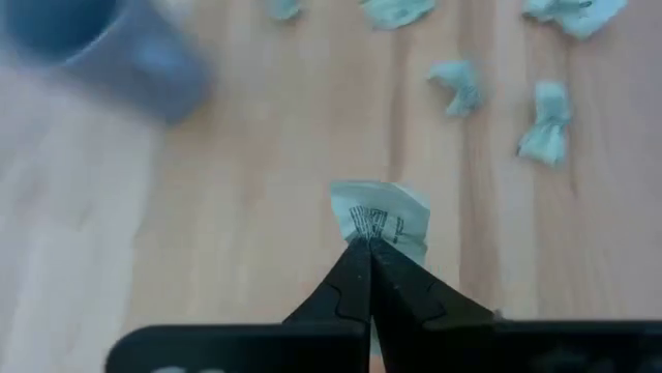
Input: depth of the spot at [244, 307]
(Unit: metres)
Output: Roughly 0.23 m.
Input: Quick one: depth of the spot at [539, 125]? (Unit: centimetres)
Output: Roughly 22 cm.
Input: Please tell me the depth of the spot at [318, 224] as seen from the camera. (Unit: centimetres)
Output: Roughly 23 cm.
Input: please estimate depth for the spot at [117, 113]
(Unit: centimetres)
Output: Roughly 27 cm.
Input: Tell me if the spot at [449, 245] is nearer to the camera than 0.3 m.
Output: Yes.
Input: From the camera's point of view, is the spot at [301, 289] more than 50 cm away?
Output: No.
